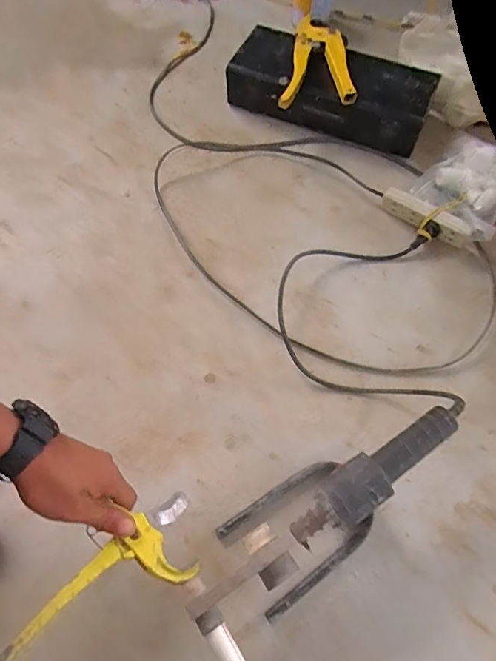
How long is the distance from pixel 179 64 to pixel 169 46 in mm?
59

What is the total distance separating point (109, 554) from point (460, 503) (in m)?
0.409

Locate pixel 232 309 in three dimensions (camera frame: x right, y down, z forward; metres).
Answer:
(-0.022, -0.032, 0.672)

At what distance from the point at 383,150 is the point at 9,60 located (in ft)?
2.540

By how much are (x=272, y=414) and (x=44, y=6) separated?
3.527ft

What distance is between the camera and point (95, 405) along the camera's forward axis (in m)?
0.604

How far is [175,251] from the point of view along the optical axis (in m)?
0.723

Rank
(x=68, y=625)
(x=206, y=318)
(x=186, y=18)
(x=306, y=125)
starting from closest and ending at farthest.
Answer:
(x=68, y=625) → (x=206, y=318) → (x=306, y=125) → (x=186, y=18)

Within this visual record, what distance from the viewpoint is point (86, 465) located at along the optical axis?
1.466 feet

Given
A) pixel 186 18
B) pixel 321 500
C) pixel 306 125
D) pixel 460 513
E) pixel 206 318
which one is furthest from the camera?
pixel 186 18

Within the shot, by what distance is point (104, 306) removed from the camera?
0.671 m

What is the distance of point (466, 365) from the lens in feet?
2.072

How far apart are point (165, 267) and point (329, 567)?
466mm

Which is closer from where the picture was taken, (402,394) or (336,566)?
(336,566)

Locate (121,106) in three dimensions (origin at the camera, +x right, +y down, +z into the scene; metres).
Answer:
(-0.241, -0.428, 0.869)

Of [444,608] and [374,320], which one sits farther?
[374,320]

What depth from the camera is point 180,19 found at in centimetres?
100.7

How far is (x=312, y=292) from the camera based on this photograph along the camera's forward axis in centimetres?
69.3

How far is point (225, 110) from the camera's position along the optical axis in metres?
0.886

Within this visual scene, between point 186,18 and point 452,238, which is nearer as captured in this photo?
point 452,238

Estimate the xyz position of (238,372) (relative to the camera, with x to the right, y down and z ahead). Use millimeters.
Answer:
(-14, 58, 626)

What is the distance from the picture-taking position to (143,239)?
0.735 m

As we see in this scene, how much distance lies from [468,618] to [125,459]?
429 mm
